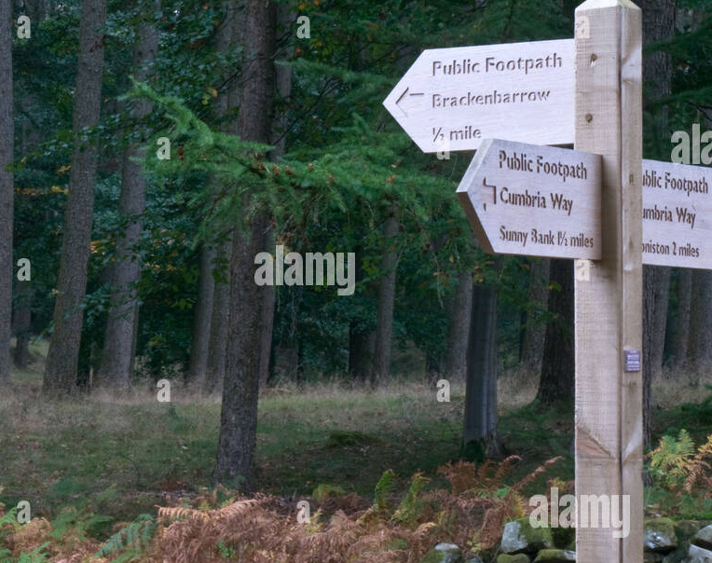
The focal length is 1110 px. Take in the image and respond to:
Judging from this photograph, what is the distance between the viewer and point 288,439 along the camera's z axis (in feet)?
51.7

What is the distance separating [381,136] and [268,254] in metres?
3.40

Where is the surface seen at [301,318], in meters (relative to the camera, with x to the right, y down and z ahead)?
(-1.49, 1.01, 30.29)

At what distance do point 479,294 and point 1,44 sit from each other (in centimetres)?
1247

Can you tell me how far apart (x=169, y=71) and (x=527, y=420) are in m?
6.79

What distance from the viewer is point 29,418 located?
17.1 m

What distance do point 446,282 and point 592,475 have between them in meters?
6.05

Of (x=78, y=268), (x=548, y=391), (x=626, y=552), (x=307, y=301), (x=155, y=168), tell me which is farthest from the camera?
(x=307, y=301)

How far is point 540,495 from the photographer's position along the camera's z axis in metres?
9.26

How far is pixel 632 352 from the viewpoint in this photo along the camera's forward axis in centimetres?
399

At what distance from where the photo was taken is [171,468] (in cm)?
1385

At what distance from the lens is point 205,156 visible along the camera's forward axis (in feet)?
24.5

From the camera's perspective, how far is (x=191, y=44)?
1377cm

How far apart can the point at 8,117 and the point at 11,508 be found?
41.7 ft

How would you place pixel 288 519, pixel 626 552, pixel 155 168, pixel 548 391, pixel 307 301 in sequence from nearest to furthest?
pixel 626 552, pixel 155 168, pixel 288 519, pixel 548 391, pixel 307 301

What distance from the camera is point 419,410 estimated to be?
18.3 metres

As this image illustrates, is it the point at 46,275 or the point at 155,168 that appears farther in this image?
the point at 46,275

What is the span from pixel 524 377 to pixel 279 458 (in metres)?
7.92

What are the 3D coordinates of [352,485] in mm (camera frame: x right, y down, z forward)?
(-39, 2394, 13025)

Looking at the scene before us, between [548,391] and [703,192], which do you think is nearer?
[703,192]

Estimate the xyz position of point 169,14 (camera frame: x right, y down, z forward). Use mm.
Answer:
(-2353, -3356, 14011)

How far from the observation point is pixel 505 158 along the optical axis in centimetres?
369

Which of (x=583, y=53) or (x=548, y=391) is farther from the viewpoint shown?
(x=548, y=391)
